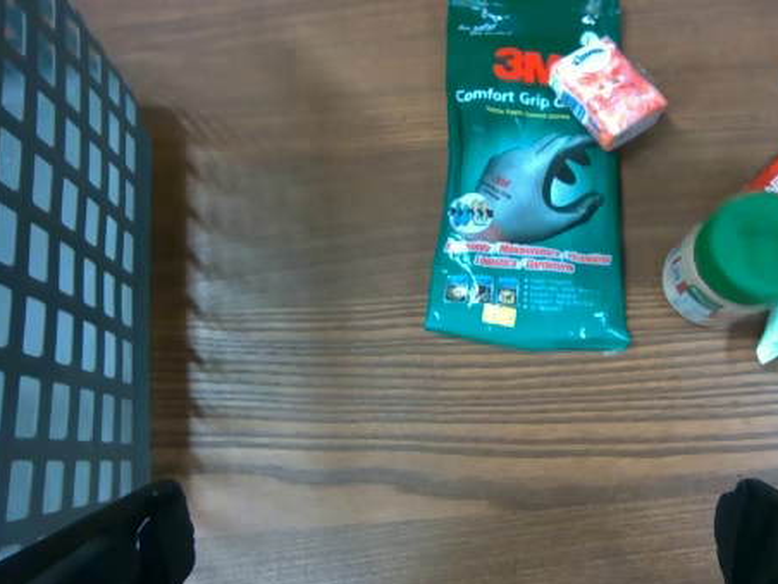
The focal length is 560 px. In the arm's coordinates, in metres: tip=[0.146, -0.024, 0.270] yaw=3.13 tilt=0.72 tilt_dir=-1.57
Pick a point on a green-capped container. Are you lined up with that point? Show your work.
Green-capped container: pixel (746, 257)
Going straight down, the gripper lands at: (467, 475)
Offset right in the image ~ 0.158 m
Offset up in the image ~ 0.121 m
Image right, in the arm's axes = (cos(yaw), sin(yaw)) = (cos(3.13), sin(3.13)) = (-1.000, 0.012)
Image up, in the arm's axes = (-sin(yaw), cos(yaw)) = (-0.012, -1.000)
Move = offset right * image right + offset up * image up = 0.158 * (-1.000, 0.012) + 0.121 * (-0.012, -1.000) = (-0.159, -0.119) m
Goal = tip + move = (0.146, -0.024) + (-0.159, -0.119) = (-0.013, -0.143) m
Distance to move = sqrt((-0.159)**2 + (-0.119)**2) = 0.199 m
Lined up (within 0.02 m)? 0.199 >= 0.02, so no
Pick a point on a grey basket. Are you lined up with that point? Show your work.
Grey basket: pixel (31, 145)
Going straight down, the gripper lands at: (467, 475)
Offset right in the image ~ -0.209 m
Offset up in the image ~ 0.152 m
Image right, in the arm's axes = (cos(yaw), sin(yaw)) = (cos(3.13), sin(3.13)) = (-1.000, 0.012)
Image up, in the arm's axes = (-sin(yaw), cos(yaw)) = (-0.012, -1.000)
Move = offset right * image right + offset up * image up = -0.209 * (-1.000, 0.012) + 0.152 * (-0.012, -1.000) = (0.207, -0.155) m
Goal = tip + move = (0.146, -0.024) + (0.207, -0.155) = (0.353, -0.179) m
Distance to move = sqrt(0.207**2 + (-0.155)**2) = 0.259 m
Lined up (within 0.02 m)? 0.259 >= 0.02, so no
